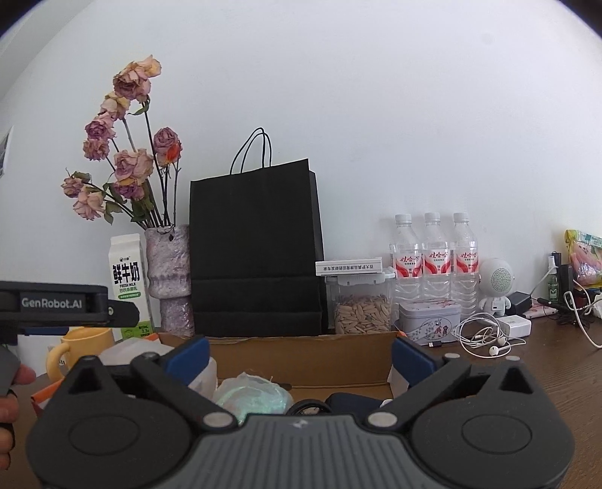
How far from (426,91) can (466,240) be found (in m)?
0.353

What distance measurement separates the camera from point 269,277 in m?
0.490

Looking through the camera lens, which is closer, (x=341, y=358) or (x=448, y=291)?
(x=341, y=358)

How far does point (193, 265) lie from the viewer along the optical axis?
1.706 feet

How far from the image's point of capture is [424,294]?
1.637ft

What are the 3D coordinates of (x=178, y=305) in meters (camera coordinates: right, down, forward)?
(-0.257, 0.070, 0.542)

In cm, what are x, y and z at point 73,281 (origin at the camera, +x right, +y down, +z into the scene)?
(-80.9, 3.3, 74.6)

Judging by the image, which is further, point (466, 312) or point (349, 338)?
point (466, 312)

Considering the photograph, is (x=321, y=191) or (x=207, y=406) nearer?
(x=207, y=406)

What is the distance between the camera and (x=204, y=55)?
57.3 centimetres

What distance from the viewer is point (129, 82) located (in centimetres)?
30.3

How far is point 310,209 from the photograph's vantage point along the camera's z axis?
0.457 m

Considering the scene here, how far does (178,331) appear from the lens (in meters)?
0.543

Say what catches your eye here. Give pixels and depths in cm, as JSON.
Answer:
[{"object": "box", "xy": [301, 357], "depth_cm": 32.2}, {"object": "tin", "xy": [429, 320], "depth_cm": 42.1}, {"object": "seed jar", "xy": [361, 309], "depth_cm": 45.5}]

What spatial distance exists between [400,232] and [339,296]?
18.3 centimetres

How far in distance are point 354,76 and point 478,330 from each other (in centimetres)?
59.3

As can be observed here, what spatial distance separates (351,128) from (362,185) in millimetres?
131

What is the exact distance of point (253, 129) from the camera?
0.576 metres
